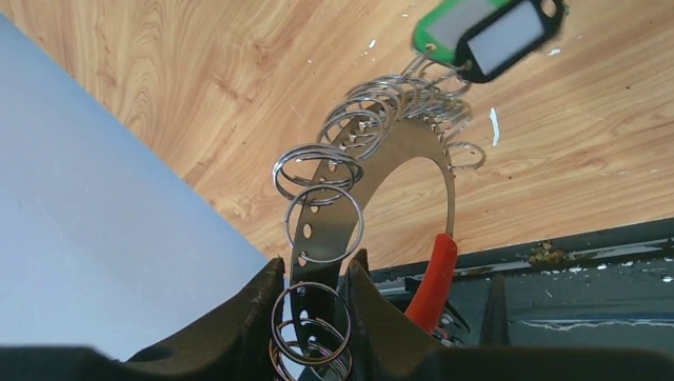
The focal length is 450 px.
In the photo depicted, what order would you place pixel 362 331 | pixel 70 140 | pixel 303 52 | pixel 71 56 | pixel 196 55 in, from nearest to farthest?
pixel 362 331 < pixel 303 52 < pixel 196 55 < pixel 71 56 < pixel 70 140

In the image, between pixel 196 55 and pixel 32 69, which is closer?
pixel 196 55

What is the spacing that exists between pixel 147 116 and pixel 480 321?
529 mm

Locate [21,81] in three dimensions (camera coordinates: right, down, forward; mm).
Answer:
(-515, -178, 738)

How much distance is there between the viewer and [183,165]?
71.1cm

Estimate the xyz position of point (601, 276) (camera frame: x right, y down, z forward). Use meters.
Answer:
(0.215, 0.070, 0.364)

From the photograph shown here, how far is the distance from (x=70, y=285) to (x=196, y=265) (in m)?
0.20

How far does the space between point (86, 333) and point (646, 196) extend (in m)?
0.74

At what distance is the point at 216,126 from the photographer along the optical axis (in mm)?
560

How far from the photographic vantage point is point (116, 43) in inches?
21.94

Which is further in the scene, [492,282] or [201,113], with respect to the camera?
[201,113]

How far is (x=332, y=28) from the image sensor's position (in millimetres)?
346

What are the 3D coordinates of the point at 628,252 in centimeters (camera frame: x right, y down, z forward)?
(22.2, 4.7, 34.1)

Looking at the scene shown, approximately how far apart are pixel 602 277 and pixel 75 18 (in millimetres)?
651

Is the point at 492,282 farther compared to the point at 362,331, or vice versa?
the point at 492,282

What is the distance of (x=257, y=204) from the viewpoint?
0.66 m

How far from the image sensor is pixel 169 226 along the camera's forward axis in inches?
31.00

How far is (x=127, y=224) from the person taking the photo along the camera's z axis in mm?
757

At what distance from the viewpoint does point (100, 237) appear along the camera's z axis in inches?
28.87

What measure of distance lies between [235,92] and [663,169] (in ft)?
1.25

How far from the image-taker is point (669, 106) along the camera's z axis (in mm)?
247

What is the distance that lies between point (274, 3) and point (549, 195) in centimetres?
25.7

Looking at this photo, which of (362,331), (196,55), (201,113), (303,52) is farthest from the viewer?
(201,113)
